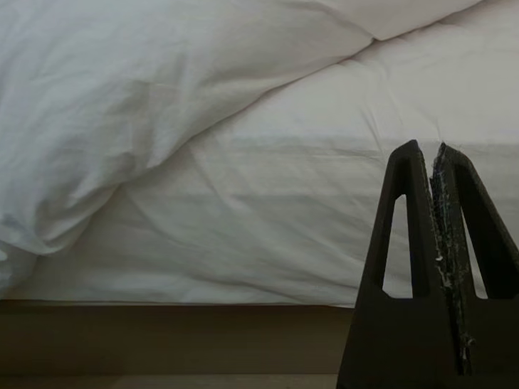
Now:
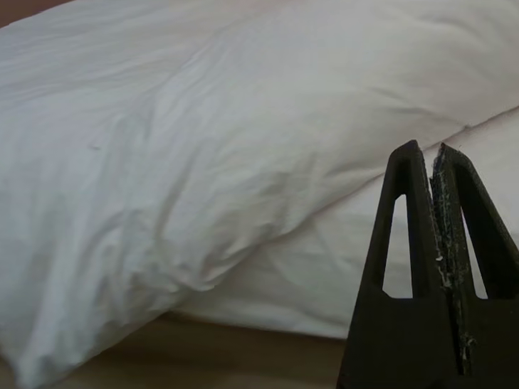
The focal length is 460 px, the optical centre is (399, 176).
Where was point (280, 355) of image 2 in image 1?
[177, 344]
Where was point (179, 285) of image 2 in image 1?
[7, 249]
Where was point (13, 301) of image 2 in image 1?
out of view
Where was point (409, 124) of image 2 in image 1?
[306, 24]
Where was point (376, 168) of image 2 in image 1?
[272, 78]
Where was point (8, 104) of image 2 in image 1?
out of view
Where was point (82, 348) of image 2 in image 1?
out of view
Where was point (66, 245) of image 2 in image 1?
out of view
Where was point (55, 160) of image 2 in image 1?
out of view
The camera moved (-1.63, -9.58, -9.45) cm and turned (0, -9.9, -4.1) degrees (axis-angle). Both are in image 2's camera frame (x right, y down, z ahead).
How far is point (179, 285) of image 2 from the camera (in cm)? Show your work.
Same point in image 1: (7, 249)
Lens distortion: too large to triangulate
Depth ≈ 60.1 cm
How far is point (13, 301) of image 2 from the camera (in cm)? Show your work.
Same point in image 1: out of view, so can't triangulate
Depth ≈ 67.1 cm
